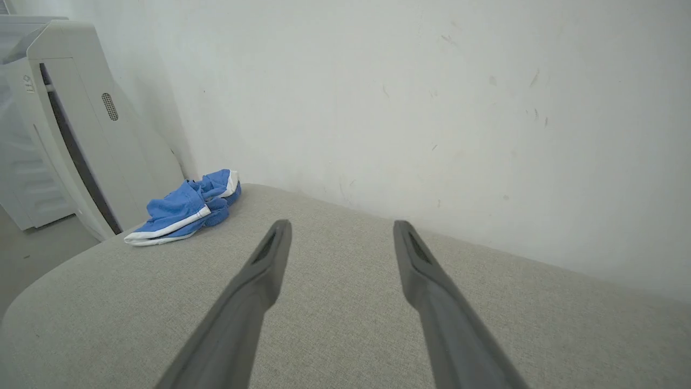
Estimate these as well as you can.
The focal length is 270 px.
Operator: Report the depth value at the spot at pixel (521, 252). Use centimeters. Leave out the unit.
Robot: 53.9
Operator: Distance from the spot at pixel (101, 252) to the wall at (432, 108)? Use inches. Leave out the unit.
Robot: 25.8
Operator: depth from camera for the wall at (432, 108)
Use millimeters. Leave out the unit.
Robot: 517
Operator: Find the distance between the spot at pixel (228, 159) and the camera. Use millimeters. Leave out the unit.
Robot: 967
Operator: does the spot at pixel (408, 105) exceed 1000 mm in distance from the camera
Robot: no
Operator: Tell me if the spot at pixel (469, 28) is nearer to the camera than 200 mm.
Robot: no
